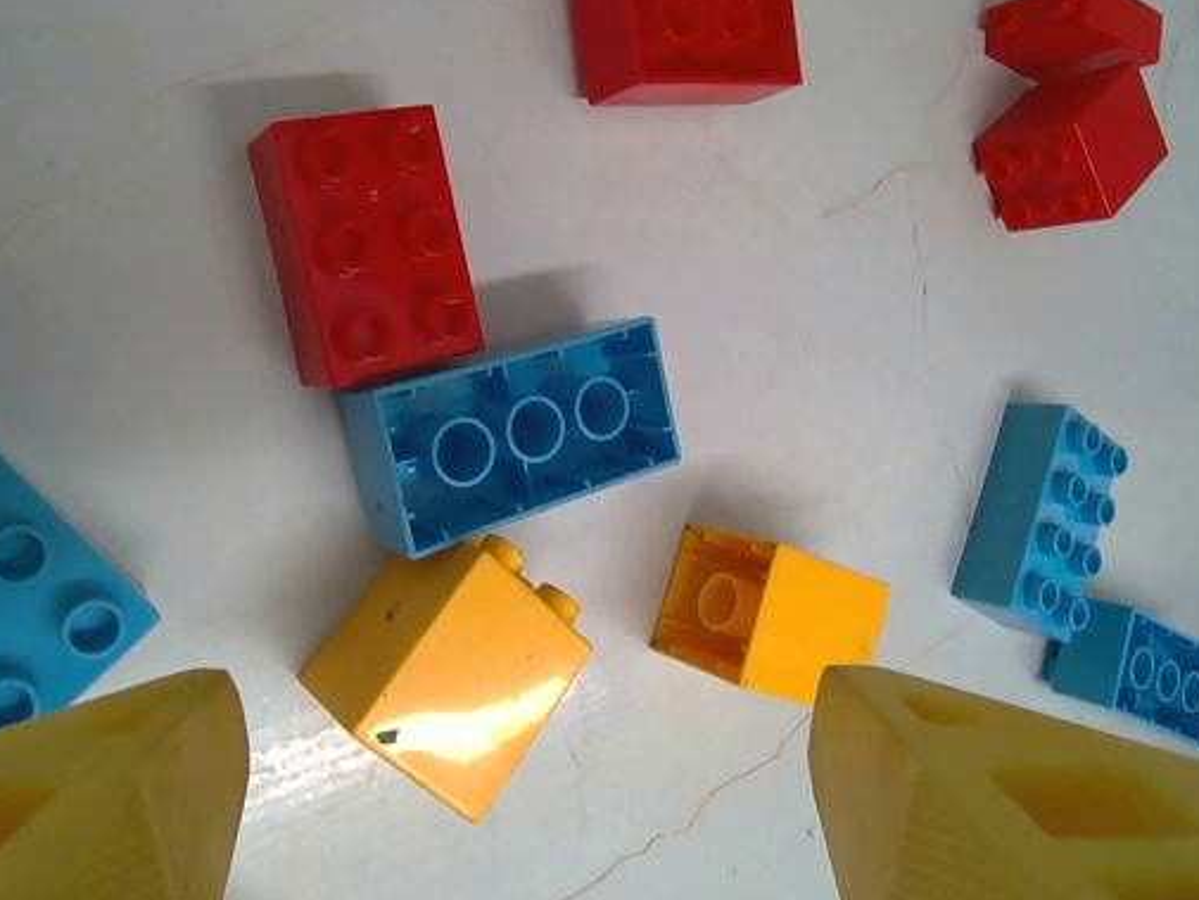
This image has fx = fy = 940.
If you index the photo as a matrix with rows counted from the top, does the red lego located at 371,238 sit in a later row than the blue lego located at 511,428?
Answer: No
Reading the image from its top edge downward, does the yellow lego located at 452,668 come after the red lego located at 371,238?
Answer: Yes
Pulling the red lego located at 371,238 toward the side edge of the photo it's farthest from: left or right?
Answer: Right
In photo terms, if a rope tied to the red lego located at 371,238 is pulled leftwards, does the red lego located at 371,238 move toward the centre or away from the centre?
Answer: Away from the centre
